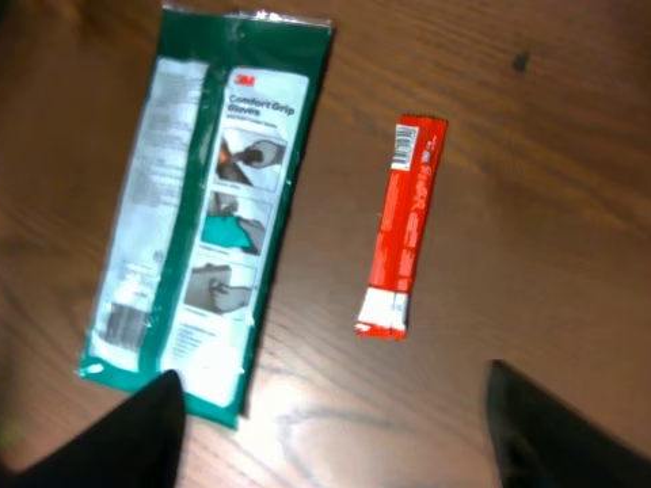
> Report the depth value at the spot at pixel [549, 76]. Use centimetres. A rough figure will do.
29 centimetres or so.
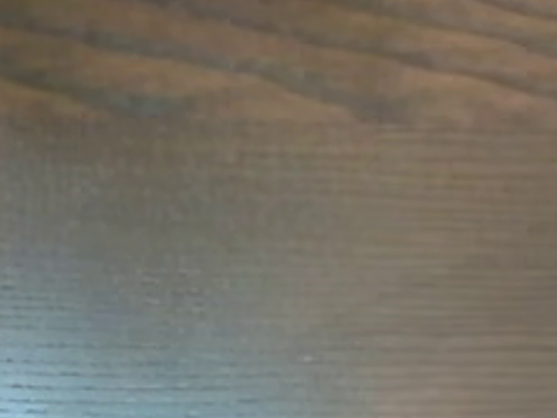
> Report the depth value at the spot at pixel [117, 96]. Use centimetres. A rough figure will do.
25 centimetres or so.
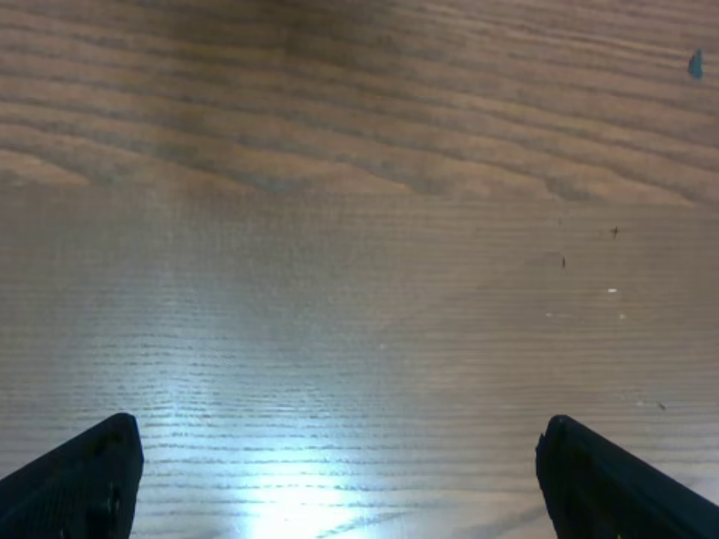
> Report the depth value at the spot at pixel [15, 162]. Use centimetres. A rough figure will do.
22 centimetres or so.
